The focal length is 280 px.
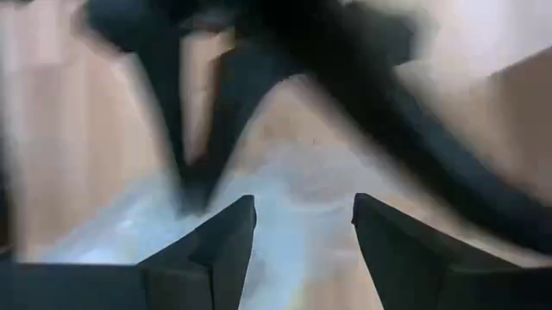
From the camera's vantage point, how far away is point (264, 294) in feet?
0.763

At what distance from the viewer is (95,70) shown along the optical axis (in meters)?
0.231

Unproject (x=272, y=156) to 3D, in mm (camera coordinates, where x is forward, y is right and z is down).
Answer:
(247, -4, 0)

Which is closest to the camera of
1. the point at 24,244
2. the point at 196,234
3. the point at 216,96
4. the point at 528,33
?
the point at 196,234

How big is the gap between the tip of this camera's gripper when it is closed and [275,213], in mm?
138

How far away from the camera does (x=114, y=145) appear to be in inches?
8.93

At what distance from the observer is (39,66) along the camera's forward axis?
22.6 cm

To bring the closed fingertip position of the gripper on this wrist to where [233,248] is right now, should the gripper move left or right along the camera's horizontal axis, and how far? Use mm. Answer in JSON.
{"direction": "left", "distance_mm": 22}

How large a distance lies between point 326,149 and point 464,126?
0.147m

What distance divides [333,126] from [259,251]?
12.9 centimetres

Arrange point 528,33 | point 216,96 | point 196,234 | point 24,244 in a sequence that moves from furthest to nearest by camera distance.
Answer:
point 528,33, point 24,244, point 216,96, point 196,234

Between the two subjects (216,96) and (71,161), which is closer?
(216,96)

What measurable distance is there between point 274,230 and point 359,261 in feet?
0.265

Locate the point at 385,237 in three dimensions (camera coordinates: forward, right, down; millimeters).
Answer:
(80, 31, 23)

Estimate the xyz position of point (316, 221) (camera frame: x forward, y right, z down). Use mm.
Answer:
(247, 35, 58)

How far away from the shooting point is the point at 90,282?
0.112ft

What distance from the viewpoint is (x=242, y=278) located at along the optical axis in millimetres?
85

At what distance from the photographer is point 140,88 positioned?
0.235 m

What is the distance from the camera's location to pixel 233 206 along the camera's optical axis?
3.58 inches

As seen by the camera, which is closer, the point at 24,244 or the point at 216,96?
the point at 216,96

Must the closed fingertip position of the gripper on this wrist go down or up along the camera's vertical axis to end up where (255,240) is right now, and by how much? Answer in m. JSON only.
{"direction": "down", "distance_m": 0.054}

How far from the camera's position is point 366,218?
9.3cm

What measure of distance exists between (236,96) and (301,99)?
14.2 cm

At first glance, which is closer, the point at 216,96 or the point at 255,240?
the point at 216,96

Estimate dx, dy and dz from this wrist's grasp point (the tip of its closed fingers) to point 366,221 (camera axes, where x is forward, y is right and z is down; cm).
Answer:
(-1.7, 1.9, 0.3)

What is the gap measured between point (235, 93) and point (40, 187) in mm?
198

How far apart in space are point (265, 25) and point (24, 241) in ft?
0.792
